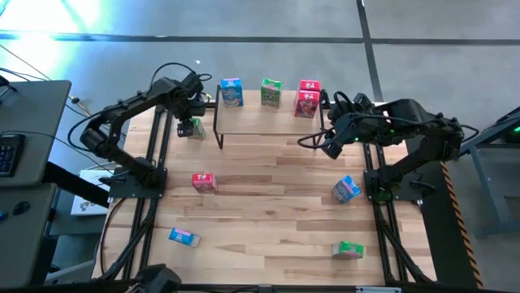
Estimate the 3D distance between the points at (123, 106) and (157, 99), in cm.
9.8
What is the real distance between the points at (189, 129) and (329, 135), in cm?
51.1
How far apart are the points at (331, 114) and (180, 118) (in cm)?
57.7
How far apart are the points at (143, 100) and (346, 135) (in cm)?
55.8
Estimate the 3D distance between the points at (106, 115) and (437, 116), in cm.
80.9
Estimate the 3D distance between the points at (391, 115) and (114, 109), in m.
0.678
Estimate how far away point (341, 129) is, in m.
0.553
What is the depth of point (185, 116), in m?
0.948
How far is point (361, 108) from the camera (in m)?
0.667
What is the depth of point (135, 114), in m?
0.730
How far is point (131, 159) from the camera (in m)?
0.829
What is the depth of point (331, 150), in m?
0.650
